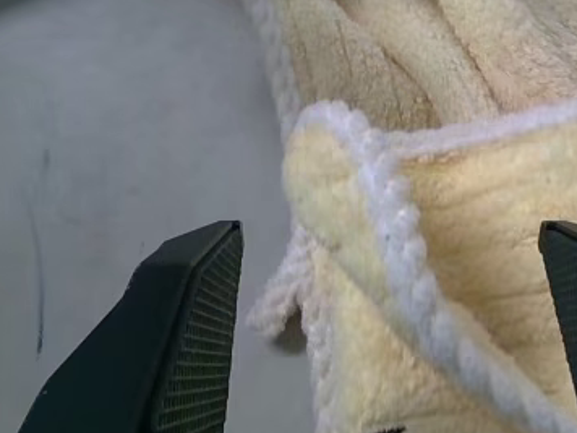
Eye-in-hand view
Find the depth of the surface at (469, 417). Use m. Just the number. 0.131
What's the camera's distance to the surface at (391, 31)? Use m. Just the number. 0.210
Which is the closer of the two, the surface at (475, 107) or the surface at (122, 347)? surface at (122, 347)
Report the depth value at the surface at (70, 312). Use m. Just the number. 0.207
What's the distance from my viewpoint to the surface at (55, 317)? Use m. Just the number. 0.207
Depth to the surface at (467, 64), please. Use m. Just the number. 0.193
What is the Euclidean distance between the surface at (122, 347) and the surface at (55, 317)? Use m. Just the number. 0.150
